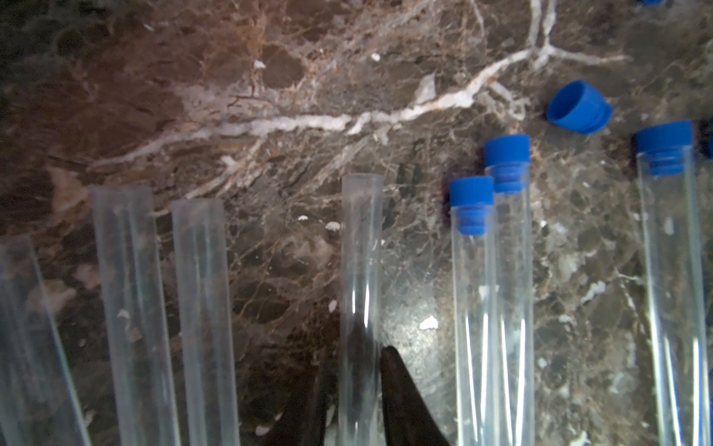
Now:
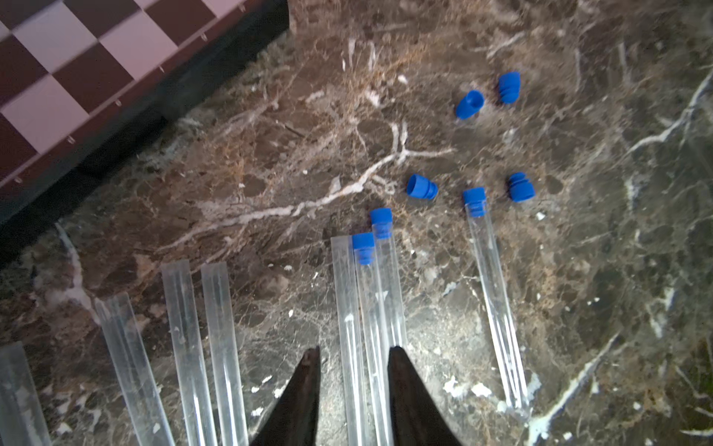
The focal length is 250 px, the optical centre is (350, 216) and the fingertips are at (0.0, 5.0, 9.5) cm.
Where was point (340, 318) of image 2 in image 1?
[415, 323]
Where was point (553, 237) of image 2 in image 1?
out of view
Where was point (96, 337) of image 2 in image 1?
out of view
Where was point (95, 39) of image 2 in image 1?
out of view
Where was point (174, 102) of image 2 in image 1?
out of view
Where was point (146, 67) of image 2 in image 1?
out of view
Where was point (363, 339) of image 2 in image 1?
[451, 360]
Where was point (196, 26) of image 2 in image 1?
out of view
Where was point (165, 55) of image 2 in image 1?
out of view
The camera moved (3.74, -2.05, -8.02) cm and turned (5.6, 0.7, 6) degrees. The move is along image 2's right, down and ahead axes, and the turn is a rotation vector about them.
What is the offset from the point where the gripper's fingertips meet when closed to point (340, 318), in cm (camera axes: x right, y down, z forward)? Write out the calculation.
Same point in image 1: (415, 323)
Lens distortion: small
Without the rotation = (415, 323) rotated by (-5.6, -0.7, -6) degrees = (427, 345)
Disparity in x = 427 - 340 = 87 px
Pixels from centre = 427 - 350 = 77 px
Depth = (focal length * move right - pixels from centre * move ahead) / disparity = (250 * 3.74 - 77 * (-8.02)) / 87 = (935 - (-617.54)) / 87 = 1552.54 / 87 = 17.8 cm
Right of the camera ≈ -0.7 cm
Down from the camera ≈ 6.8 cm
From the fingertips = (right, down, depth) - fingertips = (-0.7, 6.8, 17.8) - (0.0, 5.0, 9.5) = (-0.7, 1.8, 8.3) cm
Between the fingers? no
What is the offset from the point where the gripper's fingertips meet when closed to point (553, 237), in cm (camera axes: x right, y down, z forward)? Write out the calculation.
Same point in image 1: out of view, so can't triangulate
Estimated depth ≈ 21.0 cm
Right of the camera = (x - centre x) * depth / focal length = (553 - 350) * 21.0 / 250 = 17.1 cm
Down from the camera = (y - centre y) * depth / focal length = (237 - 216) * 21.0 / 250 = 1.8 cm
From the fingertips = (right, down, depth) - fingertips = (17.1, 1.8, 21.0) - (0.0, 5.0, 9.5) = (17.1, -3.2, 11.5) cm
Between the fingers? no
